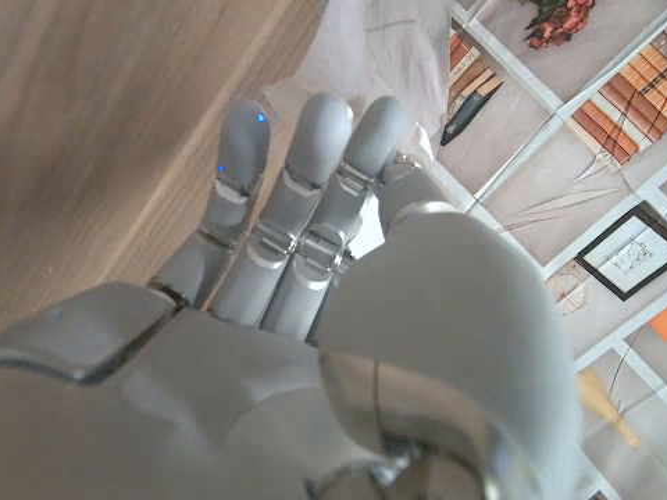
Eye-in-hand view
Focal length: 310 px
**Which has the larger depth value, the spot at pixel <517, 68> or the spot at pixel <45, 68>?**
The spot at pixel <517, 68>.

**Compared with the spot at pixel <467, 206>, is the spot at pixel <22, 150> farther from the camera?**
No.

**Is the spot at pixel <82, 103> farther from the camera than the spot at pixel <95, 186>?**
No.

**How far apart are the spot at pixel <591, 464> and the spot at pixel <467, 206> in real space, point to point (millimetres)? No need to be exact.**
~462 mm.

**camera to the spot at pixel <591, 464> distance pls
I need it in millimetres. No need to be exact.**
~550 mm.

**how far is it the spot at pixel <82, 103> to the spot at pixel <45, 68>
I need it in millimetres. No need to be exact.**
~21 mm.

